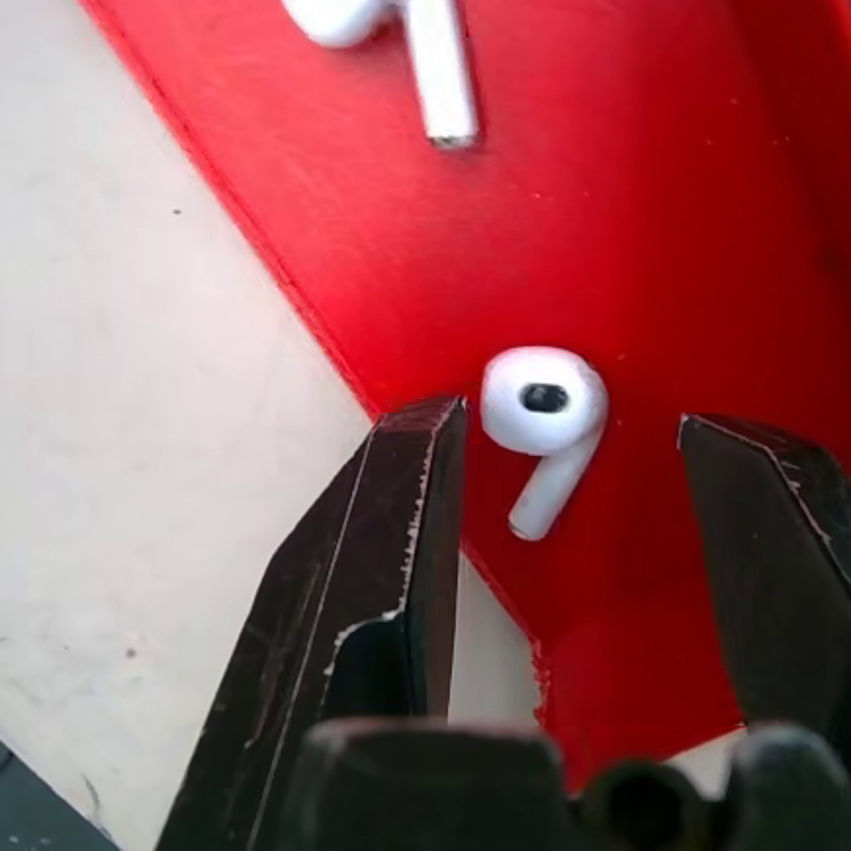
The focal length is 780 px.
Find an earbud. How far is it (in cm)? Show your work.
Position in the image: (542, 396)
Opposite edges: (497, 443), (597, 443)
Size in pixels = 597 - 497 = 100 px
Actual size: about 1.4 cm
Depth = focal length * actual size / size in pixels = 780 * 1.4 / 100 = 10.9 cm
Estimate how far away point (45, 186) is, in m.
0.101
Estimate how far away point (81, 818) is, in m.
0.134
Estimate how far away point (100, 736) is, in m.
0.128
